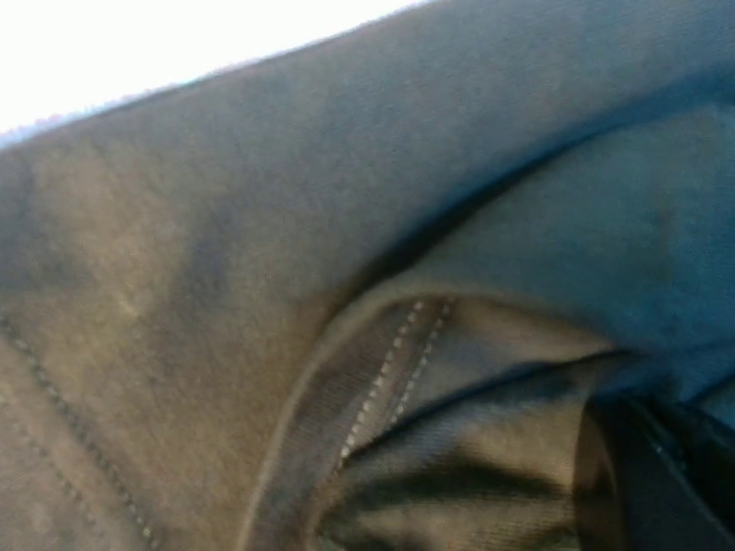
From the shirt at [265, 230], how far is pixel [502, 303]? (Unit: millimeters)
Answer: 39 mm.
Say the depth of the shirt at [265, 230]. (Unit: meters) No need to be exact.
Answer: 0.10 m.
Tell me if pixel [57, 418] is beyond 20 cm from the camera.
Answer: No.
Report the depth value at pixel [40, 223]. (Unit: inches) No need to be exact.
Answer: 4 in.
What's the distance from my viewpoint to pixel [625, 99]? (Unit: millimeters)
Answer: 113 mm.
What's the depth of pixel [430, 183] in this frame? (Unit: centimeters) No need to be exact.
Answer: 11 cm.
